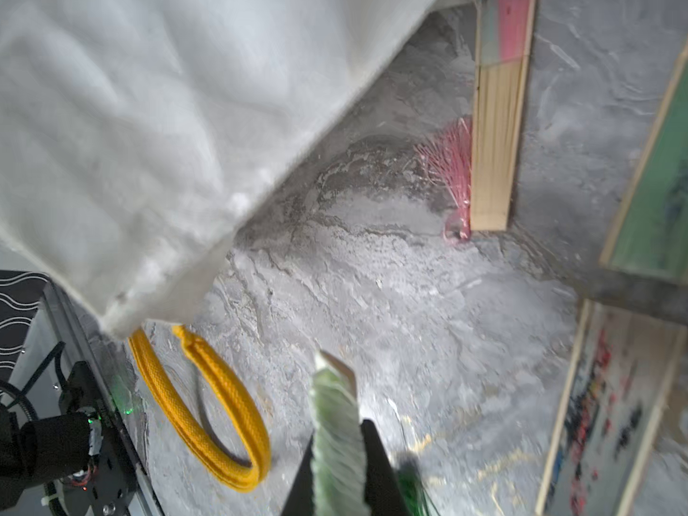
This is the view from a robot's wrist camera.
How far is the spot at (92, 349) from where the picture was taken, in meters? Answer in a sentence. The spot at (92, 349) is at a depth of 0.446 m.
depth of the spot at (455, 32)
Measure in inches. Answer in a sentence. The distance from the camera to the spot at (455, 32) is 9.3 in.
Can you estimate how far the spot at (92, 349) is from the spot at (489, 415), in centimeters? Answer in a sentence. Taking depth into account, the spot at (489, 415) and the spot at (92, 349) are 50.6 cm apart.
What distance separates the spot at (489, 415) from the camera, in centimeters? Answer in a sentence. The distance from the camera to the spot at (489, 415) is 18.4 cm.
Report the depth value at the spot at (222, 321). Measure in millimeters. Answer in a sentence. The spot at (222, 321) sits 317 mm from the camera.
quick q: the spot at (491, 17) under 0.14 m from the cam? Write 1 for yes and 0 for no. 0
